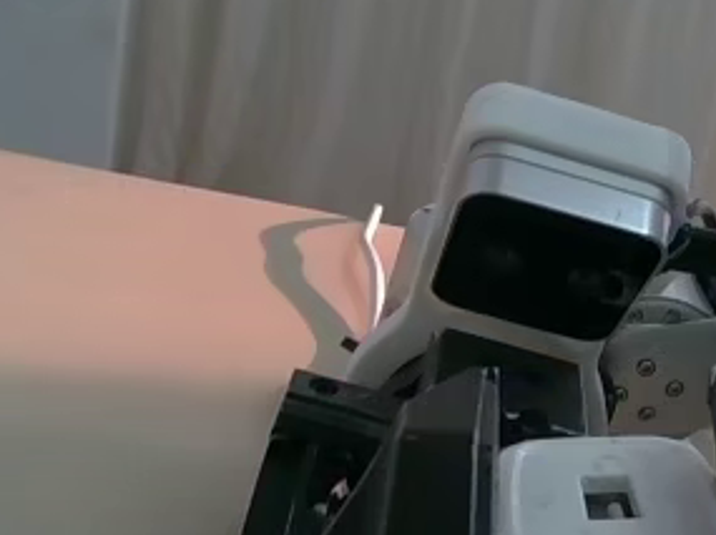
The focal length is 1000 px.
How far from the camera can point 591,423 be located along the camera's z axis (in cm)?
21.5

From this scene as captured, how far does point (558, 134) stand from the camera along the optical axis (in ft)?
0.62

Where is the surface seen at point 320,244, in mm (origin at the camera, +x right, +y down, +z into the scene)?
(-21, -13, 605)

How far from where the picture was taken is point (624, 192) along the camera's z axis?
18.4cm

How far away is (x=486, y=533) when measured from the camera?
0.07 meters

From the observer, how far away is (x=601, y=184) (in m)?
0.18

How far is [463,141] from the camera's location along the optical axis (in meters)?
0.19

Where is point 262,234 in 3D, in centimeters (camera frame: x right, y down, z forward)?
(-5.5, -1.9, 60.8)

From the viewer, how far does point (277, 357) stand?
0.42m

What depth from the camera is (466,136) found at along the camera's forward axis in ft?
0.63

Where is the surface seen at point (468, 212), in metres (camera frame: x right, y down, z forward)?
(0.021, -0.010, 0.186)

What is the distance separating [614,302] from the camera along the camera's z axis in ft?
0.64
